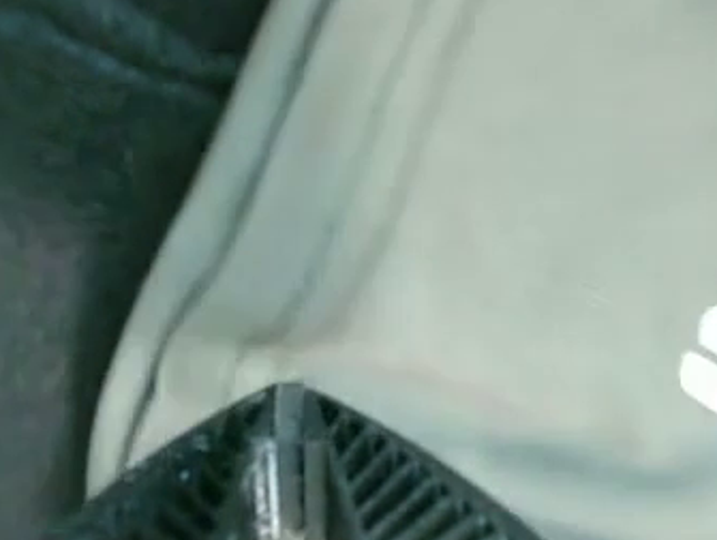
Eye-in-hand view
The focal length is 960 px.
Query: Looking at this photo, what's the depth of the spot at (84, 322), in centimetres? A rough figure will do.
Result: I'd say 18 centimetres.
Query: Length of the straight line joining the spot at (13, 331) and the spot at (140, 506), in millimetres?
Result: I'd say 92 millimetres.
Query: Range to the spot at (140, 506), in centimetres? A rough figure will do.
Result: I'd estimate 10 centimetres.
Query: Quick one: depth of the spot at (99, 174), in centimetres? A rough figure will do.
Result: Depth: 18 centimetres.
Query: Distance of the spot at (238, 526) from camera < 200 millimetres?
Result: Yes.
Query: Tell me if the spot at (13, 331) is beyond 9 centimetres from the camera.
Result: Yes.
